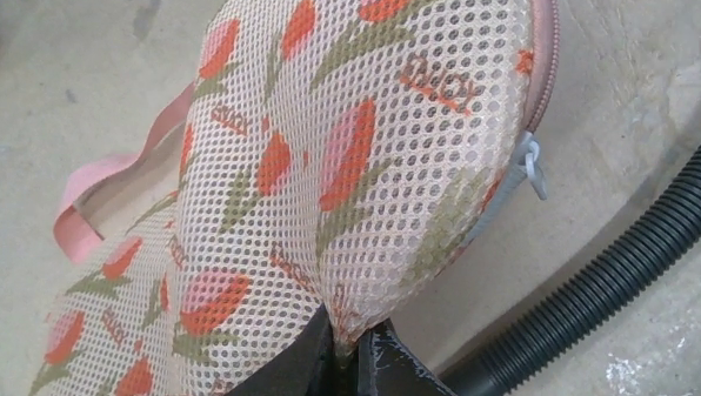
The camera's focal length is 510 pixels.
Query: Compared to pixel x=282, y=228, how much farther from the lens is pixel x=197, y=93? Answer in a sentence.
Result: Pixel x=197, y=93 is 4.4 cm farther back.
Query: Which of the two, pixel x=435, y=178 or pixel x=54, y=292, is further from the camera? Answer in a sentence.
Result: The more distant is pixel x=54, y=292.
Query: Measure the straight-line distance from pixel x=282, y=228 to pixel x=532, y=11. Tell me briefly.
Result: 9.0 cm
Query: Which sits closer to the camera, pixel x=521, y=351 or pixel x=532, y=11, in this frame? Tell me briefly.
Result: Closer: pixel x=532, y=11
Query: Can you measure pixel x=435, y=178 to pixel x=54, y=292? Tell me briefly.
Result: 26.5 cm or so.
